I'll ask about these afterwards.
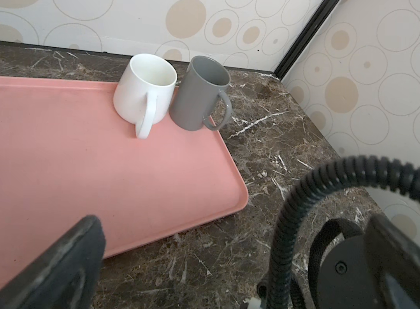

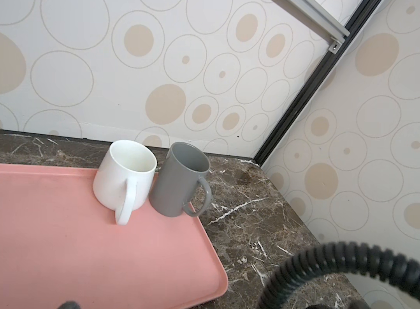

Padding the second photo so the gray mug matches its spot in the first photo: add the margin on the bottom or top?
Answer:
Bottom.
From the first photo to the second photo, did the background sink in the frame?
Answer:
Yes.
